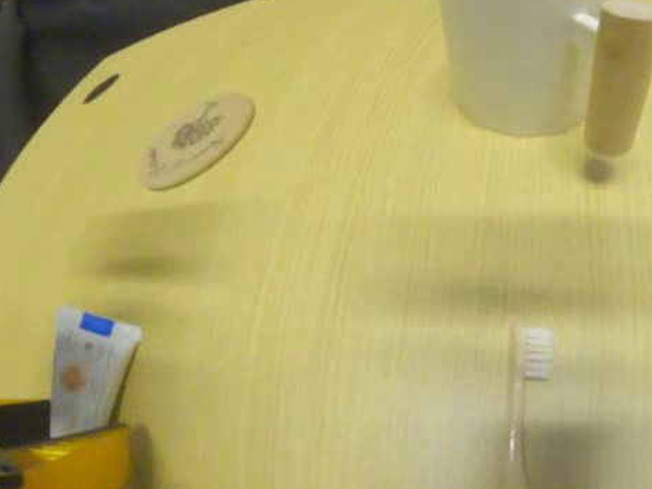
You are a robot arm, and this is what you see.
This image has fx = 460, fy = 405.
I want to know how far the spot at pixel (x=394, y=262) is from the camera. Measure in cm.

19.4 centimeters

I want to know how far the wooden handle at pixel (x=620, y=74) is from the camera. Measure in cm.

12.8 centimeters

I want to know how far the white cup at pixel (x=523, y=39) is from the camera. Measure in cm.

16.5 centimeters

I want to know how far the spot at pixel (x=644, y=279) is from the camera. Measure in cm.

14.7 centimeters

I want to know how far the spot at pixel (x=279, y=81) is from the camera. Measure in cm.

32.0 centimeters

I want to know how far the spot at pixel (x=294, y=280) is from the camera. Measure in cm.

21.0 centimeters

